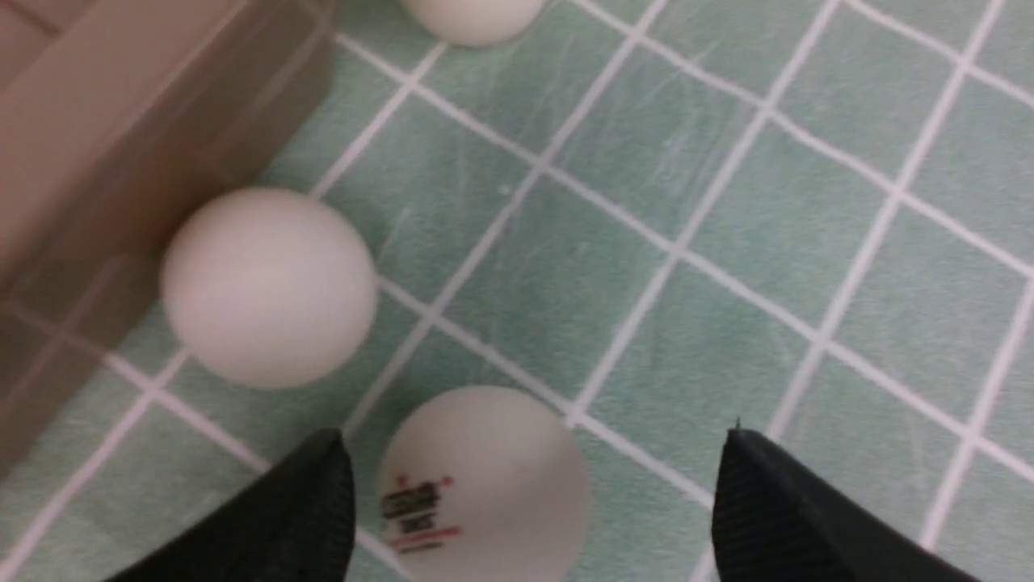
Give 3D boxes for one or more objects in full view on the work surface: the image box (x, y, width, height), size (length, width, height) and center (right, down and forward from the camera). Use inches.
- white ball: [161, 188, 216, 201], [1.4, 1.4, 1.5], [-1.8, 0.1, 5.7] in

